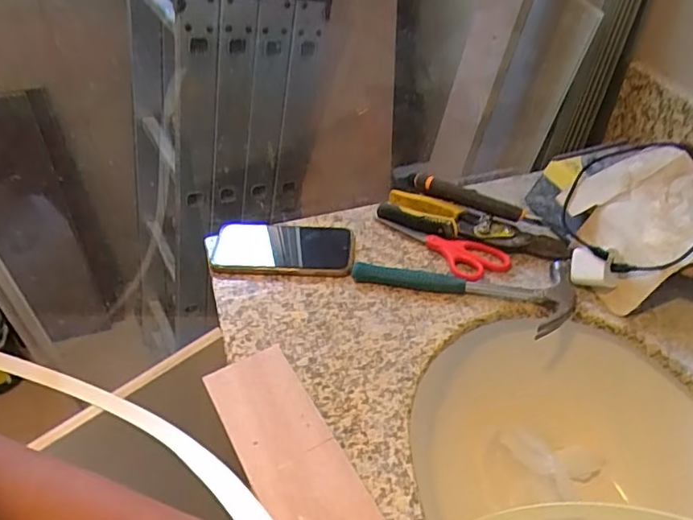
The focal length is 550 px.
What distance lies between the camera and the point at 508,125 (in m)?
0.87

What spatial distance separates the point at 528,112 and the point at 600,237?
0.999ft

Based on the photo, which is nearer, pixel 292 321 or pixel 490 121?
pixel 292 321

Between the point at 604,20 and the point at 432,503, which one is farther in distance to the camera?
the point at 604,20

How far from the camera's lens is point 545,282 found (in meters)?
0.65

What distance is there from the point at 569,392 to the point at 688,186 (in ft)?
0.92

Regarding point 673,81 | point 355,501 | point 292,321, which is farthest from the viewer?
point 673,81

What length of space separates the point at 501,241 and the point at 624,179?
157 mm

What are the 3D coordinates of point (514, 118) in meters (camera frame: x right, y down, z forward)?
(0.266, -0.224, 0.866)

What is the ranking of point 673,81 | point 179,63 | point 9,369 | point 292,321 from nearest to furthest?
point 292,321, point 673,81, point 9,369, point 179,63

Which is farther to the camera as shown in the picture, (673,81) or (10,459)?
(673,81)

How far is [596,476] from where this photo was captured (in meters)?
0.66

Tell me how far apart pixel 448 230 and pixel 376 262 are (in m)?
0.10

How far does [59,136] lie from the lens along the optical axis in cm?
157.1

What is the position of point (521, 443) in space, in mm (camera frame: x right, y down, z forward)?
(182, 191, 568)

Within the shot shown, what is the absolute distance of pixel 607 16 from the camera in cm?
70.7

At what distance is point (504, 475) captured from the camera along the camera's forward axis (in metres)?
0.63

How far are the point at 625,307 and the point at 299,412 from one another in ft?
1.23

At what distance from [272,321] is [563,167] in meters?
0.42

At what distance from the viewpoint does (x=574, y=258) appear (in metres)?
0.63

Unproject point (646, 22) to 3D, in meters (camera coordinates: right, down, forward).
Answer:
(0.391, -0.310, 0.709)

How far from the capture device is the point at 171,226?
154.5cm

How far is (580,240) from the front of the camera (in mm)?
646
